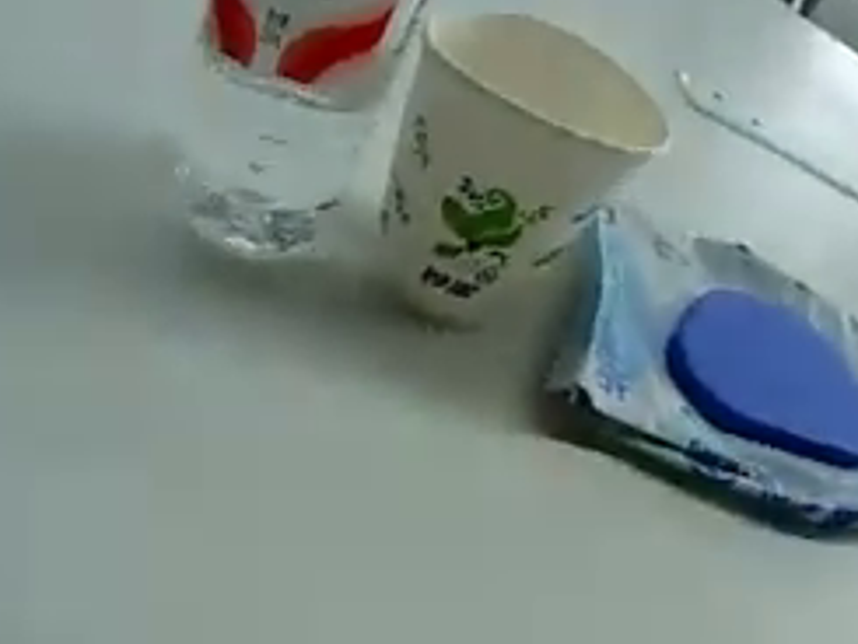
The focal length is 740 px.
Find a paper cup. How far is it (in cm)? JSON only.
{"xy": [527, 124], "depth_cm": 16.9}
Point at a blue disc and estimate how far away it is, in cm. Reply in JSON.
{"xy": [751, 362], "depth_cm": 26.7}
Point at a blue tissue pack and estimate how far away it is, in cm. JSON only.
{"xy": [611, 376], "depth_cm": 22.8}
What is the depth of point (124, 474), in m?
0.153
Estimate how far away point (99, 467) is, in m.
0.151
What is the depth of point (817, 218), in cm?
43.2
